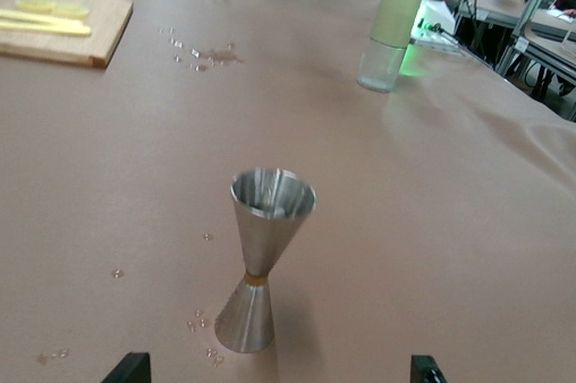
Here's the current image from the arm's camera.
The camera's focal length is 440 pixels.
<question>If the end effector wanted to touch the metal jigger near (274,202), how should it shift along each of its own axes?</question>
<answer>Shift 1.0 cm left, 5.1 cm up and 9.2 cm forward.</answer>
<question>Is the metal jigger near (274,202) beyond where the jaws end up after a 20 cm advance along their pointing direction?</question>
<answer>nope</answer>
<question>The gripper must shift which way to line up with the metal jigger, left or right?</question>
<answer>From what I can see, left.</answer>
